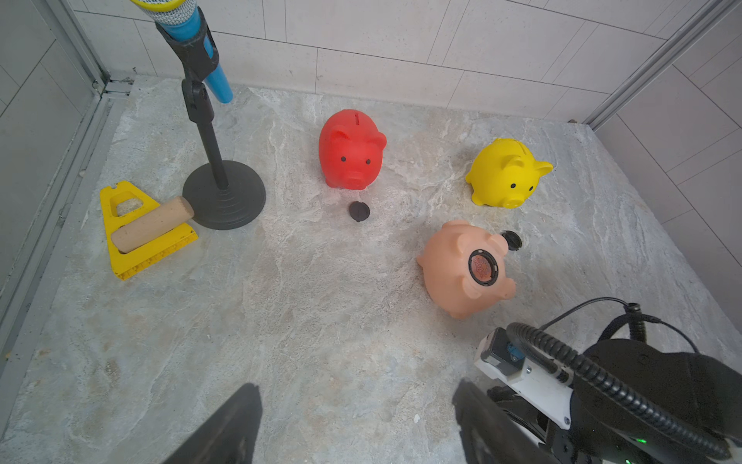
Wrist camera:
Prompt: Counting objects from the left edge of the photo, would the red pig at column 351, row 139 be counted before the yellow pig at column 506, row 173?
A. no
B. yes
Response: B

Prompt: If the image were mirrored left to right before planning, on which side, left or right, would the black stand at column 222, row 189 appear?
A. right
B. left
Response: A

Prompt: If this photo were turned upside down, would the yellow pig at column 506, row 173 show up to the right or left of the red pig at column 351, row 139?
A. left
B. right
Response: A

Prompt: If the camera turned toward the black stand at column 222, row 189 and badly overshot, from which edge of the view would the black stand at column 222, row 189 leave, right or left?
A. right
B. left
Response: A

